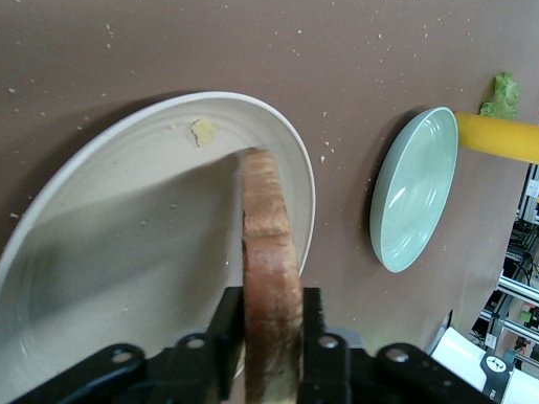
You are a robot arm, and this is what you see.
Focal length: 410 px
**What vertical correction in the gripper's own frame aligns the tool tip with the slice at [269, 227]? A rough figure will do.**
Shift 3 cm up.

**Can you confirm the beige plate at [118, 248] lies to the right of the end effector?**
No

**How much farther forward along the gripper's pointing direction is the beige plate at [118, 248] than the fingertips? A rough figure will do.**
I'd say 4 cm.

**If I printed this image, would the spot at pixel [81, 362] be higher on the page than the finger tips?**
No.

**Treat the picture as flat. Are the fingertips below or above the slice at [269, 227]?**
In the picture, the fingertips are below the slice at [269, 227].

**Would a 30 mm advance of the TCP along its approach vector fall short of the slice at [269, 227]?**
No

